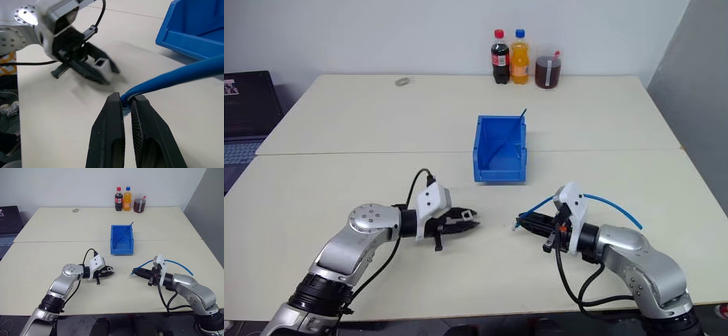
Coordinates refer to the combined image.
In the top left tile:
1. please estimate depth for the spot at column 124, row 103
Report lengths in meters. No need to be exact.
0.09 m
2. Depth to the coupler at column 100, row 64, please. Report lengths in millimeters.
213 mm
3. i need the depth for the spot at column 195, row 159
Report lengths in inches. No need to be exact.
5 in
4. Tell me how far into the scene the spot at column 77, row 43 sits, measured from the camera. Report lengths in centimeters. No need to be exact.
21 cm
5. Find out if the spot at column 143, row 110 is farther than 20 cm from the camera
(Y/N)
N
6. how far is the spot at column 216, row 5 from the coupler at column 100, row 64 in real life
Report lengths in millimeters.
234 mm
